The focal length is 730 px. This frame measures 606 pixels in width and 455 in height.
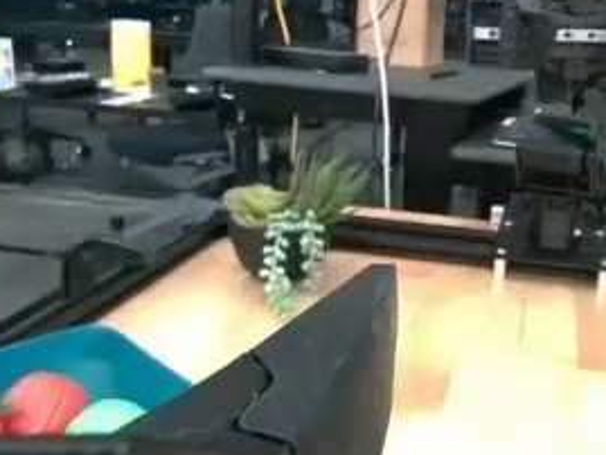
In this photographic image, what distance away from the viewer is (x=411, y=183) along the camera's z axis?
1.092 meters

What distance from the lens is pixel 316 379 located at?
0.232 ft

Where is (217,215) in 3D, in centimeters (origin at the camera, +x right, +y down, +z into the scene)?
(-8.9, -1.5, 83.3)

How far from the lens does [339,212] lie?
0.693 m

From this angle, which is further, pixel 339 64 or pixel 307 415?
pixel 339 64

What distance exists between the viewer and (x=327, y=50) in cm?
124.7

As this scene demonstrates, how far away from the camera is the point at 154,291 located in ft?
2.254

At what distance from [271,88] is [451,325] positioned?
0.656 meters

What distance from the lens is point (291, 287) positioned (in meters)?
0.698

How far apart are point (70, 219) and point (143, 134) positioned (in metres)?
0.571

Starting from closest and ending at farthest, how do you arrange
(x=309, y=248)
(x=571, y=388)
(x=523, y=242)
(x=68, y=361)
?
1. (x=68, y=361)
2. (x=571, y=388)
3. (x=309, y=248)
4. (x=523, y=242)

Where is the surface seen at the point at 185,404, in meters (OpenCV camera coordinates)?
(-0.010, 0.015, 0.068)

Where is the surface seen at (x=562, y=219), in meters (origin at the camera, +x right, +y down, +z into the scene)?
(0.265, -0.007, 0.719)

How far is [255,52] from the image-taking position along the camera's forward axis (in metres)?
1.246

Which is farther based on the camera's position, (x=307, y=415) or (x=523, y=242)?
(x=523, y=242)

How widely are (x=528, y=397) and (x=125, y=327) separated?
0.318m

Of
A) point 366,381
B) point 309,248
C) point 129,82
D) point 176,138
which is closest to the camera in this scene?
point 366,381

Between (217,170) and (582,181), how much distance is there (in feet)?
8.451

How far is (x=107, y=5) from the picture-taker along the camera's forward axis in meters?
3.637

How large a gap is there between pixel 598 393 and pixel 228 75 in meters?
0.848

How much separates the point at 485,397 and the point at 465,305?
0.532ft

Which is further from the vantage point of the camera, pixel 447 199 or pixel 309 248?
pixel 447 199

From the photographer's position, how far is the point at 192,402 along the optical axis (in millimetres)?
68
